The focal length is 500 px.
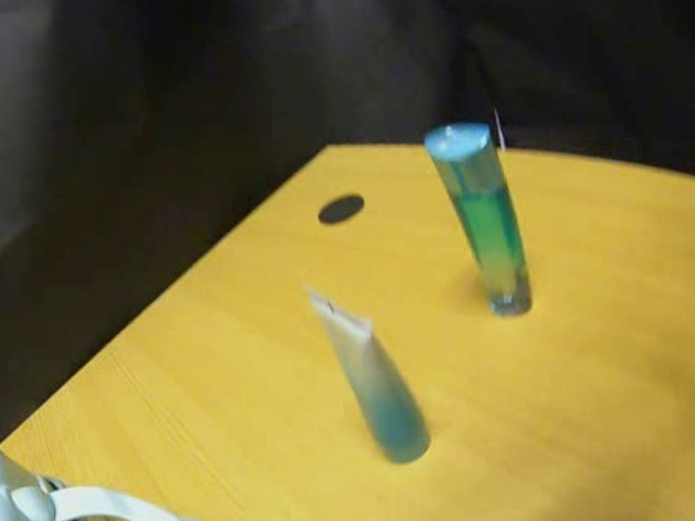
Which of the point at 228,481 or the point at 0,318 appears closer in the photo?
the point at 228,481

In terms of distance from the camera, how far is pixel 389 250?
455mm

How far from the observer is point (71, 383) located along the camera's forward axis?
467 millimetres

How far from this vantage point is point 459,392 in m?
0.304

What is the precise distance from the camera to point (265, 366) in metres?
0.389

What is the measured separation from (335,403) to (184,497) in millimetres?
134

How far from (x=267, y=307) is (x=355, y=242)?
113 millimetres

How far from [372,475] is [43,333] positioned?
0.384m

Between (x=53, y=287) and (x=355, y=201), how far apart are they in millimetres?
345

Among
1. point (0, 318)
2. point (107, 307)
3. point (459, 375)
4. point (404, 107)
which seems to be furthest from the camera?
point (404, 107)

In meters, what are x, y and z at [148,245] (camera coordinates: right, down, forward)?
(-0.216, -0.022, 0.508)

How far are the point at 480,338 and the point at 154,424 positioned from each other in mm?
281

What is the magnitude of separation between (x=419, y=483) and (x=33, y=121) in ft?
1.580

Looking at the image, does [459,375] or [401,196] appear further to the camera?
[401,196]

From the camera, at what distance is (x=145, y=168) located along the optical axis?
489 millimetres

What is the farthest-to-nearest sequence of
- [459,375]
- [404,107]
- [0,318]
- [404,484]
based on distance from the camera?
[404,107], [0,318], [459,375], [404,484]

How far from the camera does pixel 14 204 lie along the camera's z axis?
1.298 feet

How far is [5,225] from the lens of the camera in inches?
15.43

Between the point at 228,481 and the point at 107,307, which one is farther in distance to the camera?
the point at 107,307

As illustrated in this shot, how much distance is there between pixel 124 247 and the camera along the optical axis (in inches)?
19.21

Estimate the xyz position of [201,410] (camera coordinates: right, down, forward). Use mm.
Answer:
(-116, 140, 370)

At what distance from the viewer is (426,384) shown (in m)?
0.318

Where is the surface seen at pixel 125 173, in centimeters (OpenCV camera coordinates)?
(-22.4, -11.2, 47.4)
